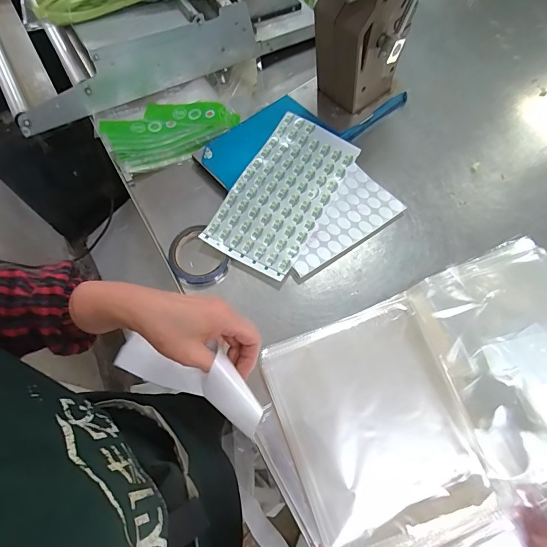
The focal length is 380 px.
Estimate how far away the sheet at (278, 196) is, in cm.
58.7
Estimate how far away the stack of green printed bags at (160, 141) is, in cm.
63.9
